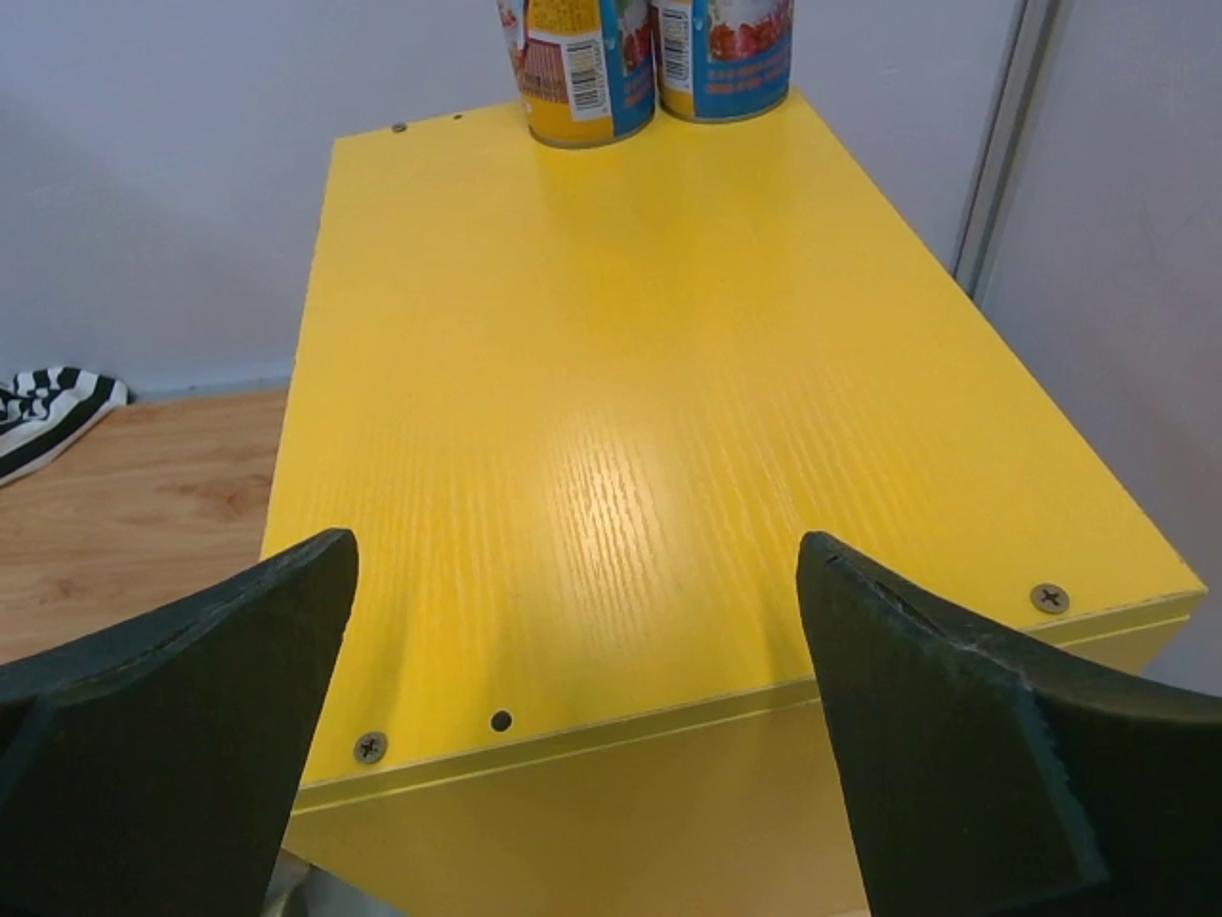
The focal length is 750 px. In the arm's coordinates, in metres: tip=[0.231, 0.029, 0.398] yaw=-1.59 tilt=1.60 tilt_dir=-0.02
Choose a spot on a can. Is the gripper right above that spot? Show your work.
Can: pixel (579, 52)
Where the gripper would land: (603, 653)
Offset right in the image ≈ -0.005 m
Offset up in the image ≈ 0.255 m
Image right, in the arm's axes = (cos(yaw), sin(yaw)) = (cos(-1.59), sin(-1.59)) = (-0.019, -1.000)
Image up, in the arm's axes = (-sin(yaw), cos(yaw)) = (1.000, -0.019)
Move = offset right * image right + offset up * image up = -0.005 * (-0.019, -1.000) + 0.255 * (1.000, -0.019) = (0.255, 0.000) m
New position = tip + move = (0.231, 0.029) + (0.255, 0.000) = (0.486, 0.029) m
Length of the move = sqrt(0.255^2 + 0.000^2) = 0.255 m
Lined up (within 0.02 m)? 0.255 >= 0.02, so no
